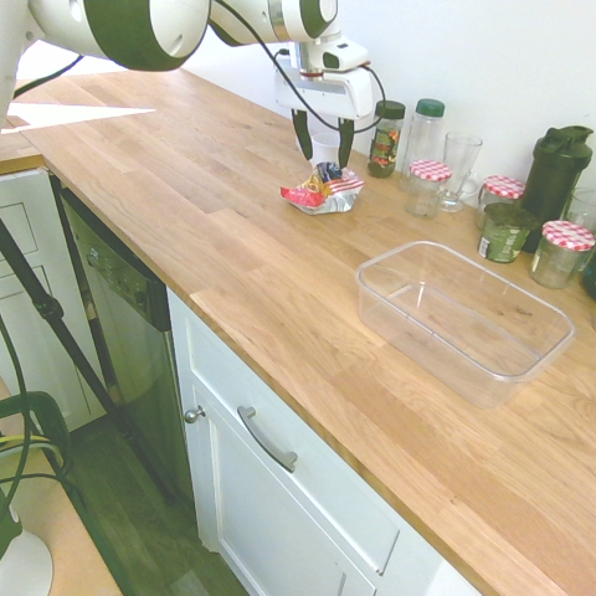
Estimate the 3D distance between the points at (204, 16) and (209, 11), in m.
0.323
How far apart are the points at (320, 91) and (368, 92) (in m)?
0.085
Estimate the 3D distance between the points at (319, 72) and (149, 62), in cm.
50.1
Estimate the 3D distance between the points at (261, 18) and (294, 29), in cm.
4.8
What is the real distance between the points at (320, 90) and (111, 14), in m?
0.544
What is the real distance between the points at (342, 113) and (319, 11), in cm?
17.7
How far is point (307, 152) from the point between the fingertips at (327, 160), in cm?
4.4
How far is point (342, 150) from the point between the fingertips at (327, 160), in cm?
5.9
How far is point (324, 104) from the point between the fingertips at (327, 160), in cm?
11.5
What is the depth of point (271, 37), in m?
0.692
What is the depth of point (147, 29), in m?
0.322
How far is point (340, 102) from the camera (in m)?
0.799
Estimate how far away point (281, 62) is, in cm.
83.9
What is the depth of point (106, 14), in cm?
31.2
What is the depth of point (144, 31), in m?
0.322
